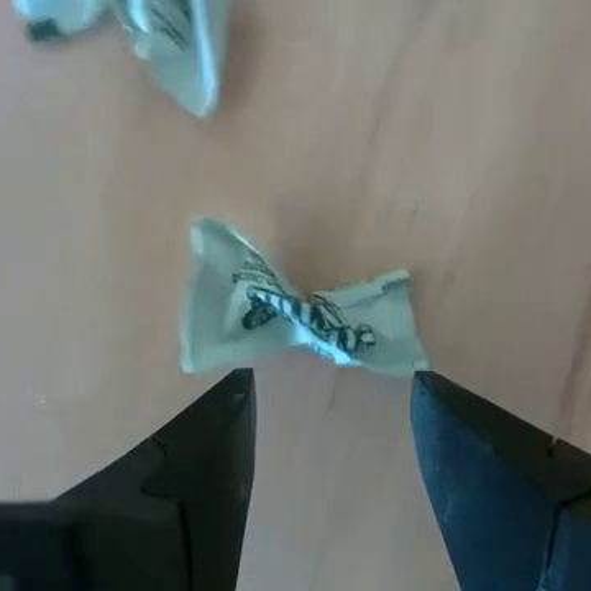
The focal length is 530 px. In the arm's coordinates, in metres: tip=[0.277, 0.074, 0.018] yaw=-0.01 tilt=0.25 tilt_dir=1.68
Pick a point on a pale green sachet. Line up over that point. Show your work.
Pale green sachet: at (251, 317)
Spot straight below the gripper: (332, 376)
Offset right in the image ≈ -0.017 m
Offset up in the image ≈ 0.016 m
Image right, in the arm's axes = (cos(yaw), sin(yaw)) = (cos(-0.01), sin(-0.01)) = (1.000, -0.010)
Image up, in the arm's axes = (-sin(yaw), cos(yaw)) = (0.010, 1.000)
Move = offset right × image right + offset up × image up = -0.017 × (1.000, -0.010) + 0.016 × (0.010, 1.000) = (-0.017, 0.016) m
Target = tip + move = (0.277, 0.074) + (-0.017, 0.016) = (0.260, 0.090) m
Distance to move = √((-0.017)² + 0.016²) = 0.023 m
Lined up before moving (within 0.02 m)? 0.023 ≥ 0.02, so no
